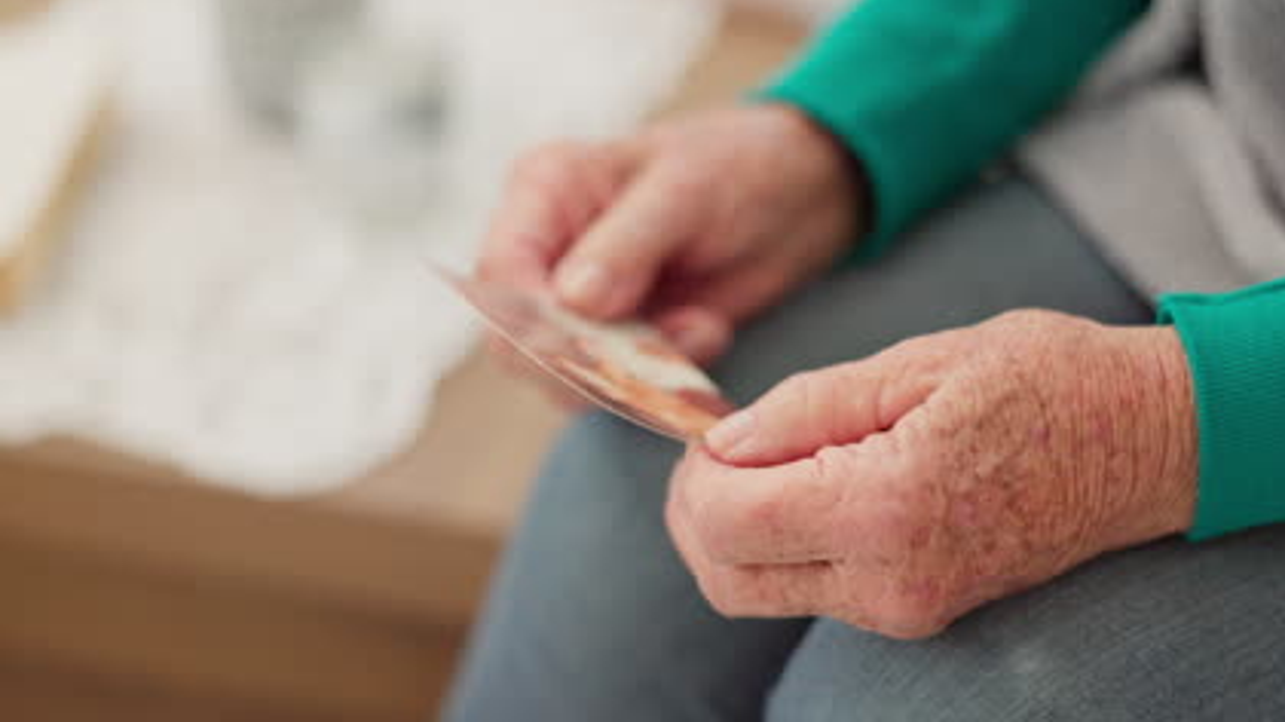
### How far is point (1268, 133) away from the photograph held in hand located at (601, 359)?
0.197 m.

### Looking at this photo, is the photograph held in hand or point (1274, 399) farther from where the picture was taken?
The photograph held in hand.

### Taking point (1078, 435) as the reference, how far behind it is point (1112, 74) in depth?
0.160 m.

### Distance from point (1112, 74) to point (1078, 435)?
0.193 m.

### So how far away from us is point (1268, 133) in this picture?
0.634 m.

